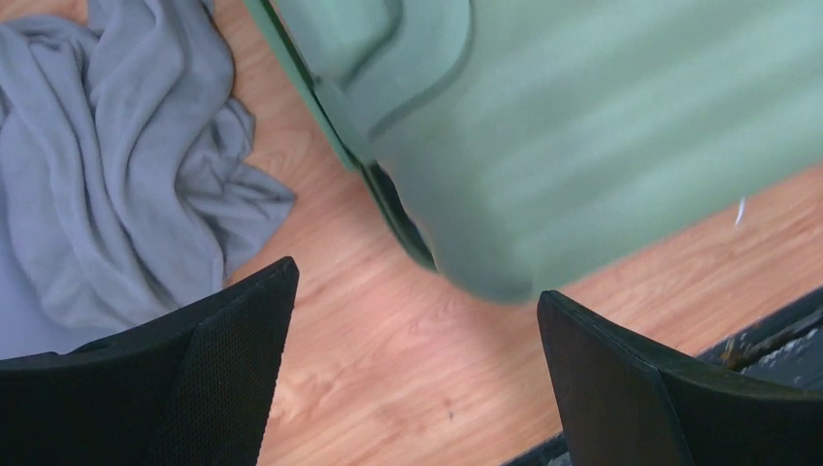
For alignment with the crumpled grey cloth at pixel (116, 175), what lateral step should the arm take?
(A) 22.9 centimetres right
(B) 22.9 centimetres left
(B)
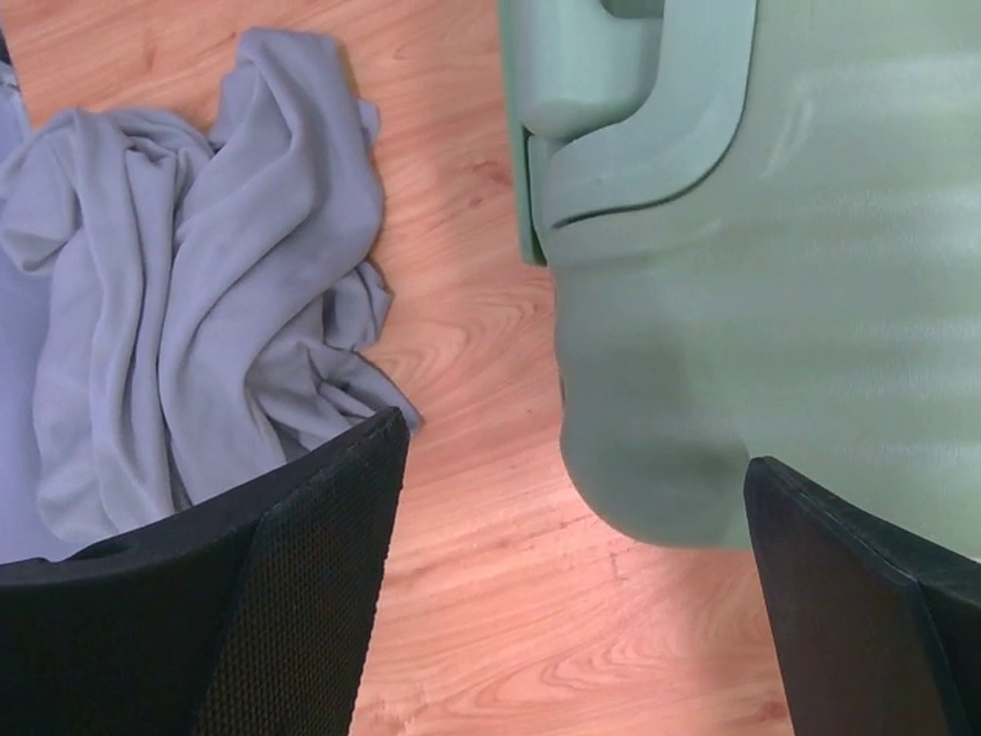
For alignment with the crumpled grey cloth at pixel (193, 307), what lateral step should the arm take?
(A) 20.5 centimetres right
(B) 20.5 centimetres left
(B)
